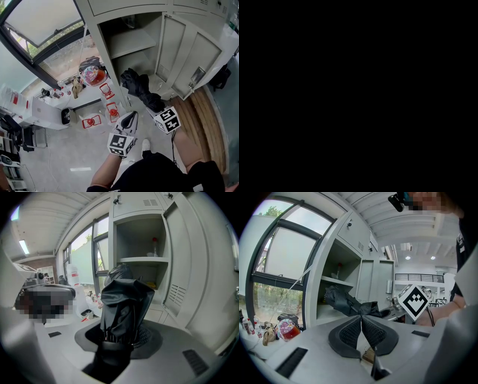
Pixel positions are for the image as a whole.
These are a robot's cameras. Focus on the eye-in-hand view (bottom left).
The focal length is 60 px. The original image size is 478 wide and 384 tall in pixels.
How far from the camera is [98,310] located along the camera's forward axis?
3.870ft

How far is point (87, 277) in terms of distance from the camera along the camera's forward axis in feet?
5.087

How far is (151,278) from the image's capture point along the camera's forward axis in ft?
1.804

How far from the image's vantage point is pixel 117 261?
0.302 meters

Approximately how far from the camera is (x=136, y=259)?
261 mm

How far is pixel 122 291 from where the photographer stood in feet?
0.235

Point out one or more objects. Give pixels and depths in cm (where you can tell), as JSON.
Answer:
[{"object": "bottle", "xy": [153, 246], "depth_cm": 38.0}, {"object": "umbrella", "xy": [125, 300]}]

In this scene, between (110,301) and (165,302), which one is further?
(165,302)

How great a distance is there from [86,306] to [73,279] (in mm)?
714

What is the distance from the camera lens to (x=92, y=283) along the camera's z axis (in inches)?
60.28

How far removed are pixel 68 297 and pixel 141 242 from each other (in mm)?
688

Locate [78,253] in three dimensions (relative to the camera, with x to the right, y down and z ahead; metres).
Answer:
(-1.408, -1.188, 1.509)

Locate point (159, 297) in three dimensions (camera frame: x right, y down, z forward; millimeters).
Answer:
(244, 55, 296)

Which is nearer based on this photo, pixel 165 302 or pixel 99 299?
pixel 165 302

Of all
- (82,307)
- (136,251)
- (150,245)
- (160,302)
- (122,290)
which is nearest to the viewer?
(122,290)

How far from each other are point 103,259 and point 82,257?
88.3 cm

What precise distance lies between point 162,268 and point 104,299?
15.86 inches

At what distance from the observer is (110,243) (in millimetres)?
238
